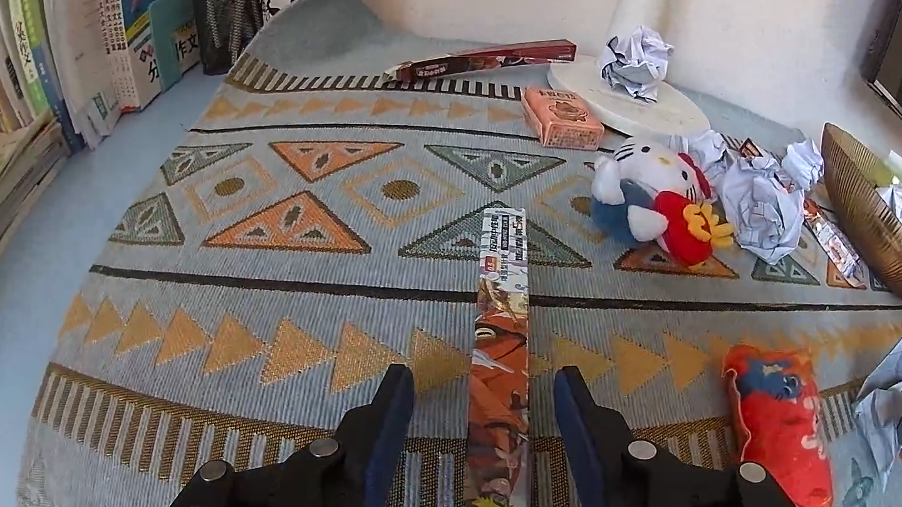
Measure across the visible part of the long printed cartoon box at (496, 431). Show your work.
True size: about 1.7 cm
Opposite edges: (466, 430), (528, 434)
Size in the image = sqrt((528 - 466)^2 + (434 - 430)^2) = 62 px
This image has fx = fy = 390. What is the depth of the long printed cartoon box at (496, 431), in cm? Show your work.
Distance = focal length * true size / size in the image = 390 * 1.7 / 62 = 10.7 cm
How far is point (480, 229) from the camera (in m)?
0.18
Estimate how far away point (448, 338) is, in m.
0.14
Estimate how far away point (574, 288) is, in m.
0.17
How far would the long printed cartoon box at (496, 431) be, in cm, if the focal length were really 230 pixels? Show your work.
Distance = focal length * true size / size in the image = 230 * 1.7 / 62 = 6.3 cm
